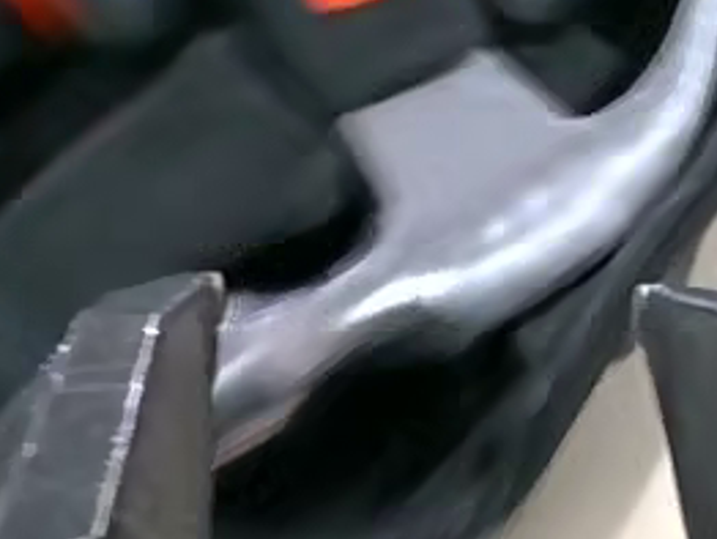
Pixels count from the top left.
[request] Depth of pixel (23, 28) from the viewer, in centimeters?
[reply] 15.7
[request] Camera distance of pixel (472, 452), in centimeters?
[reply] 13.0
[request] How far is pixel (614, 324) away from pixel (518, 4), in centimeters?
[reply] 5.5
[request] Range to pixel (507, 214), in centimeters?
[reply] 14.1
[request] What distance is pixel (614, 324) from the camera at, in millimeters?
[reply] 135
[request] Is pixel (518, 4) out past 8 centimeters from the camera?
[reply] Yep
